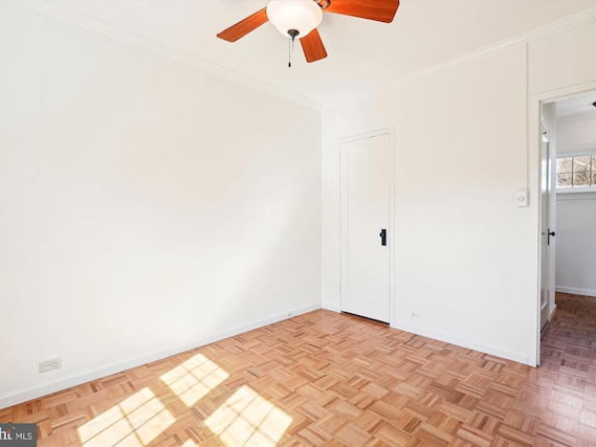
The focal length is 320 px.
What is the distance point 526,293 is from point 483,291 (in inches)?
12.9

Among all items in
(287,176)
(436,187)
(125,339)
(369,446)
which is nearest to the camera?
(369,446)

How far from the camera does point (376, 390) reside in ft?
7.49

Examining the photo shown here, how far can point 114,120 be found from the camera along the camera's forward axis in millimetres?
2516

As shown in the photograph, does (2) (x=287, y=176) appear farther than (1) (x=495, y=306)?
Yes

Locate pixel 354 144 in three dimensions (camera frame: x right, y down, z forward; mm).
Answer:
(702, -973, 3912)

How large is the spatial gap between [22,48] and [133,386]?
2477 mm

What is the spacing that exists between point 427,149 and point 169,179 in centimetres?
254

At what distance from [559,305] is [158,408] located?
505 cm

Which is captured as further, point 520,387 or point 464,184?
point 464,184

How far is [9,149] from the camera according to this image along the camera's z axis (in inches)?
82.5

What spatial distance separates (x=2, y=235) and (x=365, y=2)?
2.63 metres

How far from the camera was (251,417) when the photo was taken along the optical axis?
6.57 feet

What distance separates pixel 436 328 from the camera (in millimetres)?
3203

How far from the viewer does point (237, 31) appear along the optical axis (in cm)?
204

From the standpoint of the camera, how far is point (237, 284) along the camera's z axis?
3.36 meters

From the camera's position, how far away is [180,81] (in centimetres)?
289

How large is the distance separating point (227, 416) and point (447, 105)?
3226mm

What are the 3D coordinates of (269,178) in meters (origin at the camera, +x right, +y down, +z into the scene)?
(-0.33, -0.52, 3.68)

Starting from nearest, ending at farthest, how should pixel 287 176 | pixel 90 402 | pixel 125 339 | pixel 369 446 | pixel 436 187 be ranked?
pixel 369 446 → pixel 90 402 → pixel 125 339 → pixel 436 187 → pixel 287 176

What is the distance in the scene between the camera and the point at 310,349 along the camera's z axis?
3.01m

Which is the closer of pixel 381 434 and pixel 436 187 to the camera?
pixel 381 434

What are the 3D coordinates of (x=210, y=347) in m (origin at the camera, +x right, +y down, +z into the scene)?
(-0.85, 1.20, 3.07)
